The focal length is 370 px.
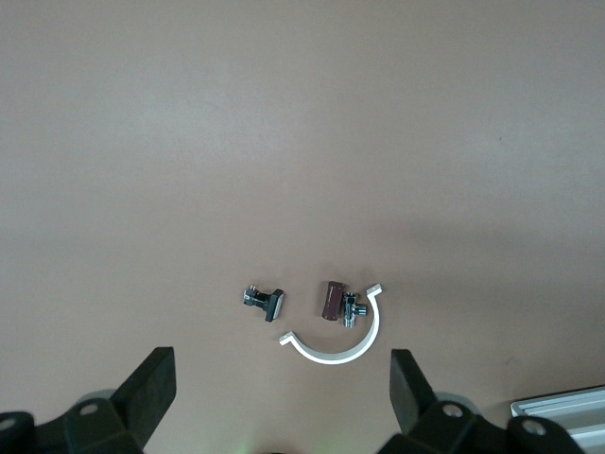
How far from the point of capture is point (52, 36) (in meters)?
0.588

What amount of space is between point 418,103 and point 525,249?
30.0 cm

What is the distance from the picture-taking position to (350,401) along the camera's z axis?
2.196ft

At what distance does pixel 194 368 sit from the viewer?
67.4cm

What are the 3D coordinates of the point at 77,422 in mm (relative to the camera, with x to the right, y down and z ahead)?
(-65, 54, 103)

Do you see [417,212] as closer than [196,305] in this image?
Yes

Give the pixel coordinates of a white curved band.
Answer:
(333, 358)

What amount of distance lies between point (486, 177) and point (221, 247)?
1.493 feet

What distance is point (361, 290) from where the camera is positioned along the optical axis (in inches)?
24.94

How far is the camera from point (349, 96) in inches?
22.88

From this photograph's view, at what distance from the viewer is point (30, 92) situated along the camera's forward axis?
0.604m

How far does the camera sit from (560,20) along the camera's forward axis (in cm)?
54.8

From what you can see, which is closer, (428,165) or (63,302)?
(428,165)

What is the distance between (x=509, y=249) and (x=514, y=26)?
1.135 feet

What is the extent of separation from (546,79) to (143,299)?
0.762 metres

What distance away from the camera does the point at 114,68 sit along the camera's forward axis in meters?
0.591

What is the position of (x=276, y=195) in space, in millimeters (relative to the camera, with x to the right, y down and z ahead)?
(-48, -60, 614)
